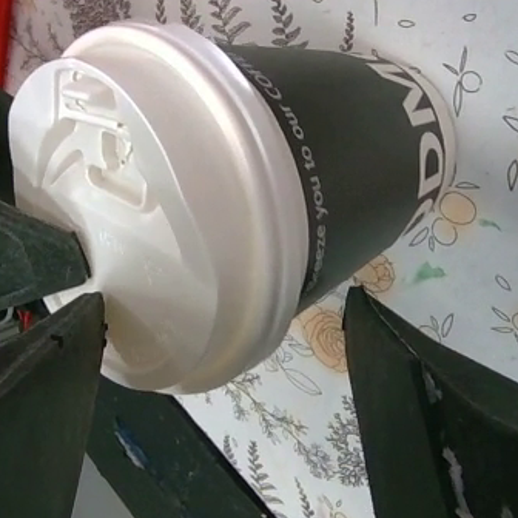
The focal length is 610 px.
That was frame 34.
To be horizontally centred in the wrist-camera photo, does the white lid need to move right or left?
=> Right
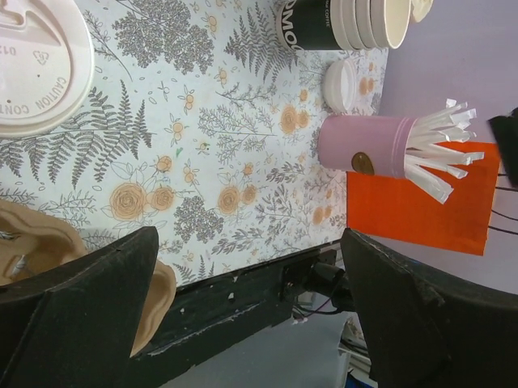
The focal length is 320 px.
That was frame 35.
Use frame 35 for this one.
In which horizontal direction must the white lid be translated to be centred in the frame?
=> Right
